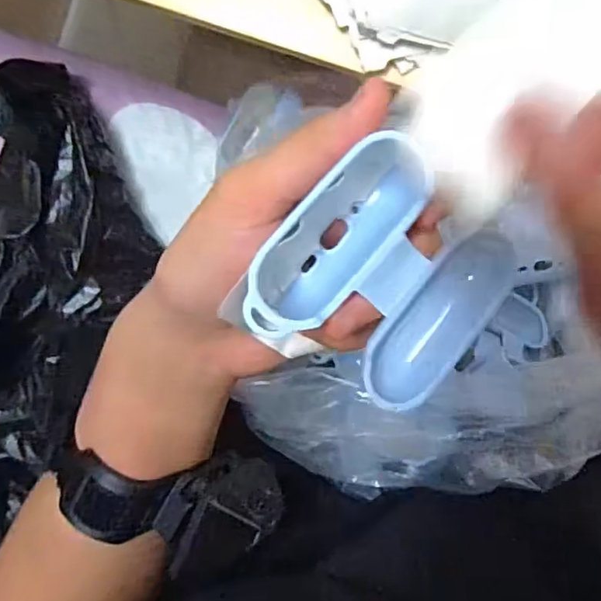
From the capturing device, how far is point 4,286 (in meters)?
0.429

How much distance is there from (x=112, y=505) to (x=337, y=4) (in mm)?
246

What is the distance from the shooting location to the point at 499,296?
174 millimetres

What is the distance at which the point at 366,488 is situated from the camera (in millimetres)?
320

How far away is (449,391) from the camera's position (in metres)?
0.301

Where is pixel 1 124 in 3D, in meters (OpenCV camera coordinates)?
(-0.183, -0.113, 0.382)

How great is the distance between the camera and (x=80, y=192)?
0.402m

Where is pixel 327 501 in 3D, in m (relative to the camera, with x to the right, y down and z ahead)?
(0.019, 0.112, 0.322)

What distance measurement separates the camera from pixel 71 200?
40.1 cm

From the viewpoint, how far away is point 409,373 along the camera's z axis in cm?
17.5

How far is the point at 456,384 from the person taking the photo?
30.1cm

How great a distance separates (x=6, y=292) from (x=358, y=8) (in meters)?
0.314

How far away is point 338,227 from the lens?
7.57 inches

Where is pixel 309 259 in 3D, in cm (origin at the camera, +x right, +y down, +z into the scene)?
(0.5, -1.4, 19.2)
